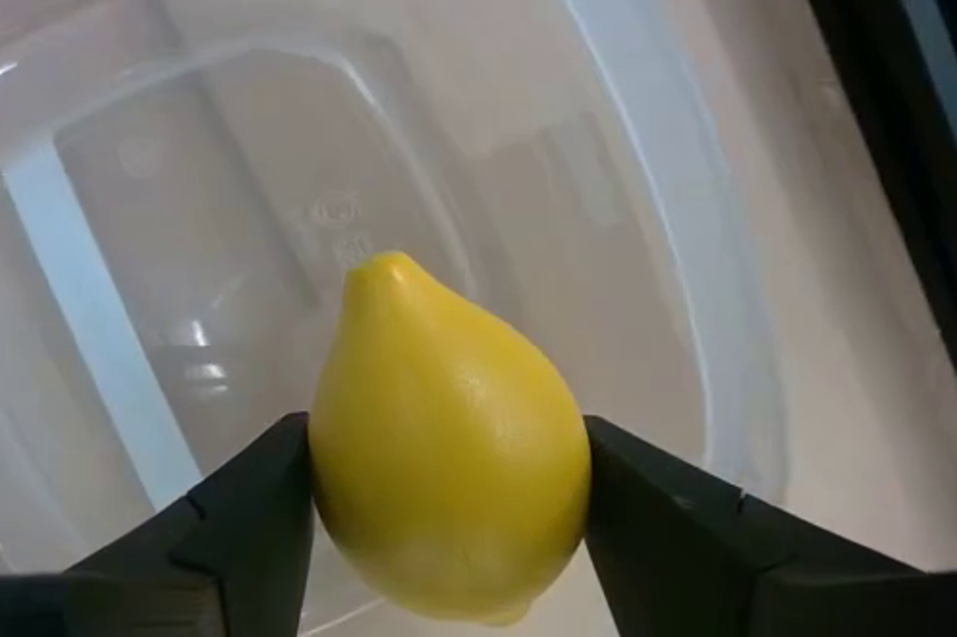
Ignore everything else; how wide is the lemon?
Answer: 0.045 m
